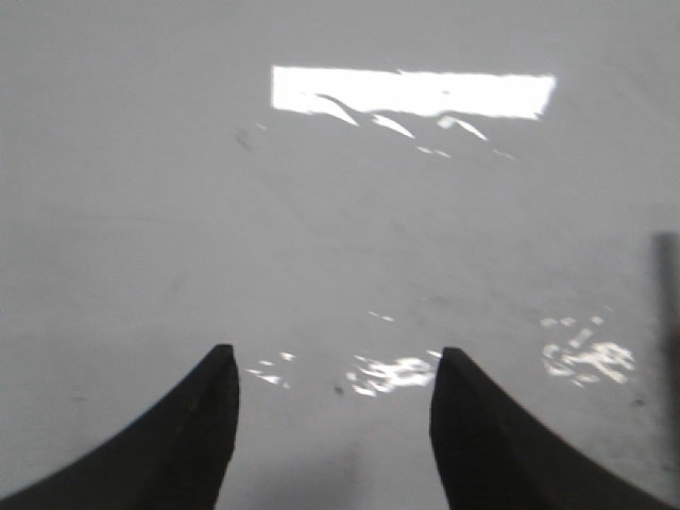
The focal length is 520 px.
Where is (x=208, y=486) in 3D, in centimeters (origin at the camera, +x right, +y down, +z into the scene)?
(-2.2, 4.2, 8.8)

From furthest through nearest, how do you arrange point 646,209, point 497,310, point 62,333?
point 646,209
point 497,310
point 62,333

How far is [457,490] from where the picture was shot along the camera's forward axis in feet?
0.319

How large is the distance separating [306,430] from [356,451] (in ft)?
0.060

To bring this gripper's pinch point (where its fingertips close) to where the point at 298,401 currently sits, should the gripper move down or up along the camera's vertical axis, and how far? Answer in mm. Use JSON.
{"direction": "down", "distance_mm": 23}

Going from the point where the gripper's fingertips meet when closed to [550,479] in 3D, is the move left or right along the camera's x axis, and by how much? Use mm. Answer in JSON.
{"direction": "right", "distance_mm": 28}

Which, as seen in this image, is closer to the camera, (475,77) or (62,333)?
(62,333)

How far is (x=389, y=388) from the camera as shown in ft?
0.596

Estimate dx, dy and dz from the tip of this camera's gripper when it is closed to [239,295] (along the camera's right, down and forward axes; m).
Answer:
(-0.034, -0.012, 0.060)

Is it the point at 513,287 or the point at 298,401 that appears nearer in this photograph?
the point at 298,401

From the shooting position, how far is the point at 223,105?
0.185 meters

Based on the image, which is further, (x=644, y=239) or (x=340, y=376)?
(x=644, y=239)

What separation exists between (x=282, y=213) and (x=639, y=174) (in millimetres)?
150

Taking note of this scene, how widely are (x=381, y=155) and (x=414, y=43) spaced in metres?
0.049

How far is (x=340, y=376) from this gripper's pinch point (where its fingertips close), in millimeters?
64

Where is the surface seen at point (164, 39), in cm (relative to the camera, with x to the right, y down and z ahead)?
(-6.2, -6.8, 18.5)

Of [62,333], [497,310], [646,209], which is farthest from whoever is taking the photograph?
[646,209]

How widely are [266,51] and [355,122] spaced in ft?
0.136

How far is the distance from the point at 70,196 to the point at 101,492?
0.130 meters

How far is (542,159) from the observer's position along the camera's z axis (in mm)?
210

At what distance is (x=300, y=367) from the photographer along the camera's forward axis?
0.176m

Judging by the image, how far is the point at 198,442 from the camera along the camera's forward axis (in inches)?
3.14

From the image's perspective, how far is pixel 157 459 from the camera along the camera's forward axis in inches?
2.74

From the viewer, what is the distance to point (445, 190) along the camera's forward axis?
0.652ft

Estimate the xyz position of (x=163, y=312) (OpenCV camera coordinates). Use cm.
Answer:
(-5.7, 2.6, 17.0)

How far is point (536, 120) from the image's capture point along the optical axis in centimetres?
21.3

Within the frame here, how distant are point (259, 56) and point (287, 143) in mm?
34
